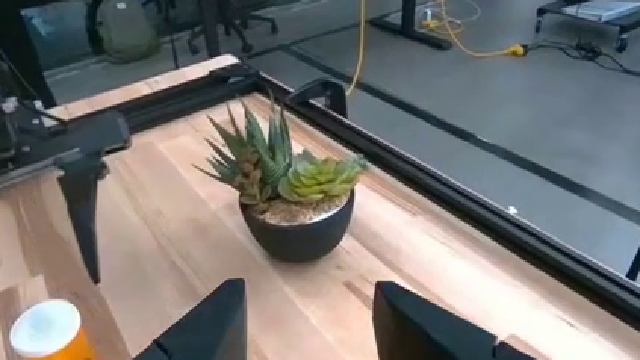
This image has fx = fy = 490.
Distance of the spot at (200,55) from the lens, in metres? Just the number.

3.395

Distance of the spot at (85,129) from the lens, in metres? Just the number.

0.282

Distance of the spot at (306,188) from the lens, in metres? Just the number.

0.411

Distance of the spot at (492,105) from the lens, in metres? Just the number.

2.589

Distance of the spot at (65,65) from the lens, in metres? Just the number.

3.430

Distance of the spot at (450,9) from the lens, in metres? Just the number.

3.833

